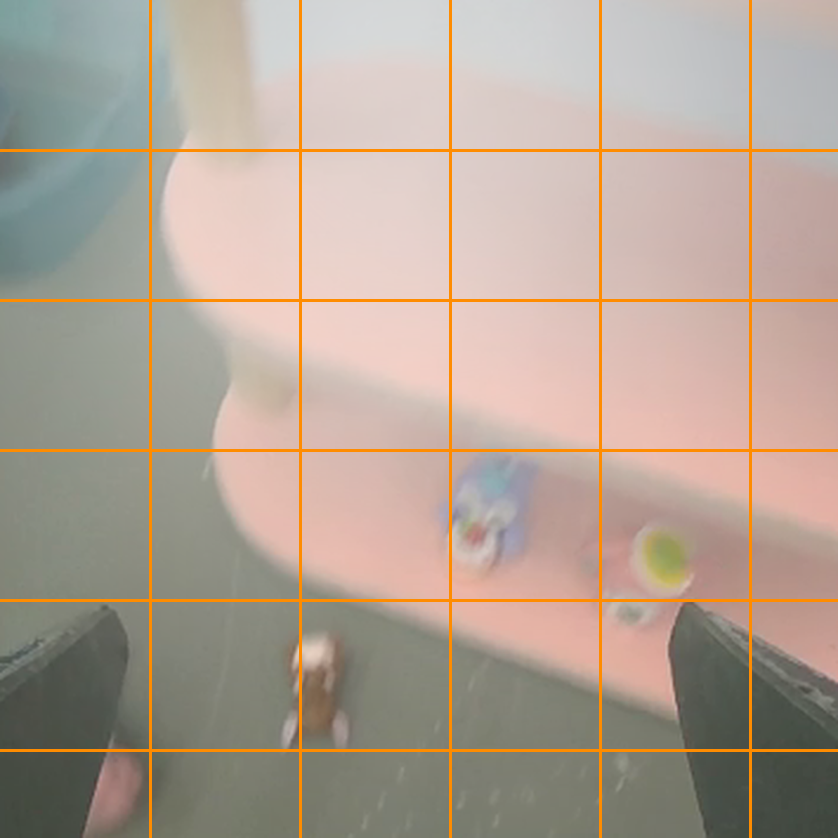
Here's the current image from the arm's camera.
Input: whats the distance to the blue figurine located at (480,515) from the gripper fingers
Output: Roughly 296 millimeters.
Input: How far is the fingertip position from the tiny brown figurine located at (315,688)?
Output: Roughly 303 millimeters.
